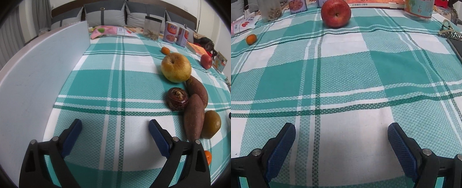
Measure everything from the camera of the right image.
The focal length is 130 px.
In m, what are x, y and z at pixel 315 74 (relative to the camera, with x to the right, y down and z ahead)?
(-0.044, -0.028, 0.182)

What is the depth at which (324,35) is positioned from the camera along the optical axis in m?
0.25

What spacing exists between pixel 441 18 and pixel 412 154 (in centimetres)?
47.7

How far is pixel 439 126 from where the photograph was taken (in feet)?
0.40

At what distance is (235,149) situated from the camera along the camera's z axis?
11.3 centimetres

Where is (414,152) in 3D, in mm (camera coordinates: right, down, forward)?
(45, 38, 74)

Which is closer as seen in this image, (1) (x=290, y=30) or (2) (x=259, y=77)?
(2) (x=259, y=77)

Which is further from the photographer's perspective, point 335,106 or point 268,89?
point 268,89

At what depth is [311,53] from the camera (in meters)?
0.21

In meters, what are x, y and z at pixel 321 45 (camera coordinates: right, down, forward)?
(-0.045, -0.088, 0.227)

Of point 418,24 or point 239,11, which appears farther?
point 239,11

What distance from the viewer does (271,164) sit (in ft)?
0.21

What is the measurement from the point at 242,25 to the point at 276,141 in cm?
52.8

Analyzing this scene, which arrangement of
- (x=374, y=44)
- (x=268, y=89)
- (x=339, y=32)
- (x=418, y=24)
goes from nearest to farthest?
(x=268, y=89) < (x=374, y=44) < (x=339, y=32) < (x=418, y=24)

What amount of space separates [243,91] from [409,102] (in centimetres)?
24.3

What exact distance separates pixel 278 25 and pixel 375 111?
1.228ft

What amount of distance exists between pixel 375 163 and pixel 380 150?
14mm

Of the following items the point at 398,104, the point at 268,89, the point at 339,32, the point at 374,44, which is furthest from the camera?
the point at 339,32

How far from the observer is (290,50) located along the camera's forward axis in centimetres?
22.8

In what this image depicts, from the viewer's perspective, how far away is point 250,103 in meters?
0.16

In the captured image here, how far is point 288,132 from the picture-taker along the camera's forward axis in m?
0.10

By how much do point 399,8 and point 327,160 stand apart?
1.515 ft

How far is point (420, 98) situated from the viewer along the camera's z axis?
14.6 centimetres
